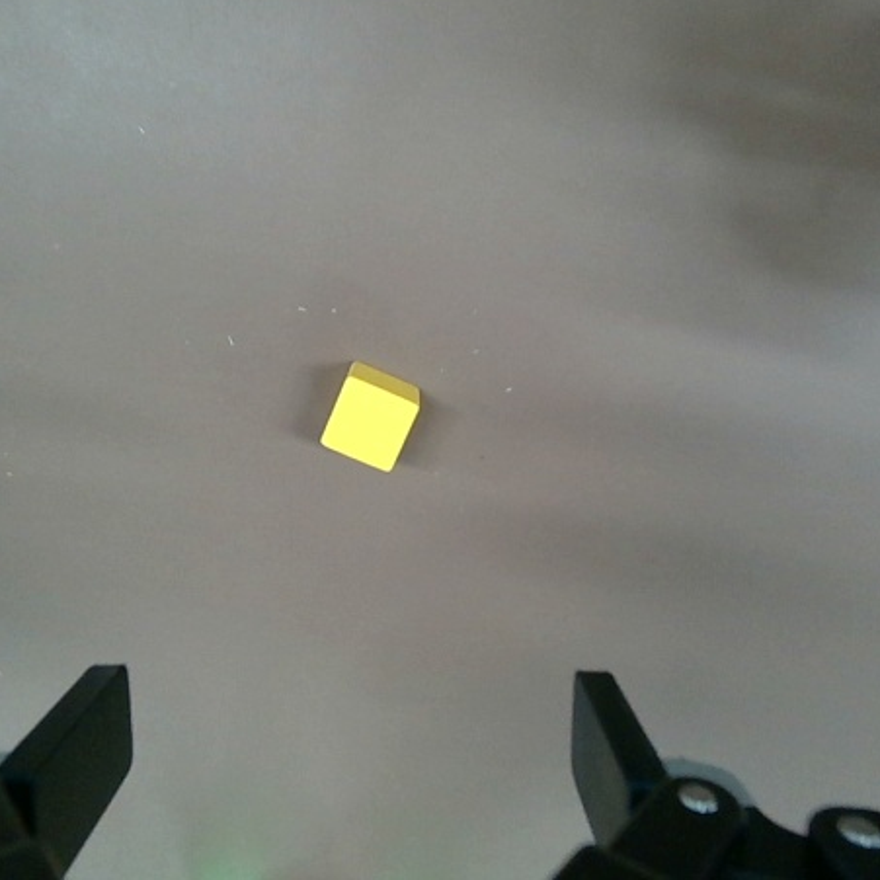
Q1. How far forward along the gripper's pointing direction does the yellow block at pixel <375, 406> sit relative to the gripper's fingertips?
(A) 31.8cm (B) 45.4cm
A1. (A)

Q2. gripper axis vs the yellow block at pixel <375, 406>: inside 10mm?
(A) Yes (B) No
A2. (B)

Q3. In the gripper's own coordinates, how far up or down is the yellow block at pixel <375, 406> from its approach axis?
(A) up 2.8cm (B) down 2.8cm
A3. (A)

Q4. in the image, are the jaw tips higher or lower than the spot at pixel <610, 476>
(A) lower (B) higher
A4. (A)

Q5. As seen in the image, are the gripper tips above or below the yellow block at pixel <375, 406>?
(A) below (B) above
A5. (A)

